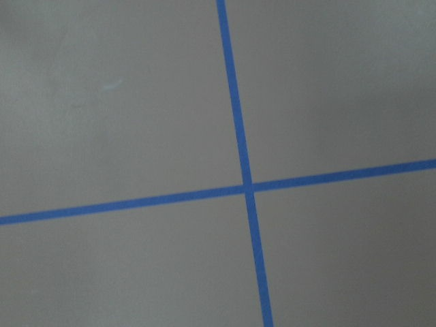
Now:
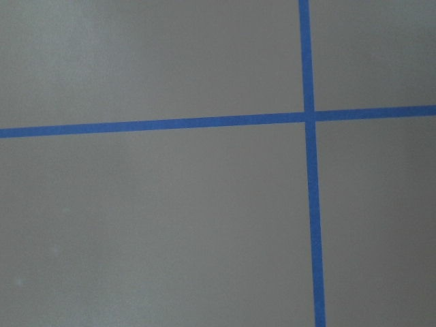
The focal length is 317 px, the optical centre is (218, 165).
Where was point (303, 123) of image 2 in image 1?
[243, 194]
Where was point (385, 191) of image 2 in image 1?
[323, 251]
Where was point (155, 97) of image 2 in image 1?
[109, 181]
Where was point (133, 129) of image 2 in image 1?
[91, 211]
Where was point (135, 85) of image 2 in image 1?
[90, 171]
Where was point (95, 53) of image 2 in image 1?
[53, 145]
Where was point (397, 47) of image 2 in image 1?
[320, 119]
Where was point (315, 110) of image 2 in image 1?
[253, 182]
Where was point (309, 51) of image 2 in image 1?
[243, 129]
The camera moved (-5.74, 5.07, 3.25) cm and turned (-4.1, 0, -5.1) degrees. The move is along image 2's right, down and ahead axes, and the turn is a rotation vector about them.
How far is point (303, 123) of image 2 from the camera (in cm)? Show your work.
Same point in image 1: (243, 194)
Lens distortion: small
Corrected for the turn = (243, 194) rotated by (4.1, 0, 5.1) degrees = (241, 173)
Shift in x = 241 - 303 = -62 px
Pixels from centre = 241 - 218 = 23 px
Depth = (focal length * move right - pixels from centre * move ahead) / shift = (317 * (-5.74) - 23 * 3.25) / (-62) = (-1819.58 - 74.75) / (-62) = -1894.33 / (-62) = 30.6 cm
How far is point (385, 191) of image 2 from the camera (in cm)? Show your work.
Same point in image 1: (323, 251)
Lens distortion: small
Corrected for the turn = (323, 251) rotated by (4.1, 0, 5.1) degrees = (314, 236)
Shift in x = 314 - 385 = -71 px
Pixels from centre = 314 - 218 = 96 px
Depth = (focal length * move right - pixels from centre * move ahead) / shift = (317 * (-5.74) - 96 * 3.25) / (-71) = (-1819.58 - 312) / (-71) = -2131.58 / (-71) = 30.0 cm
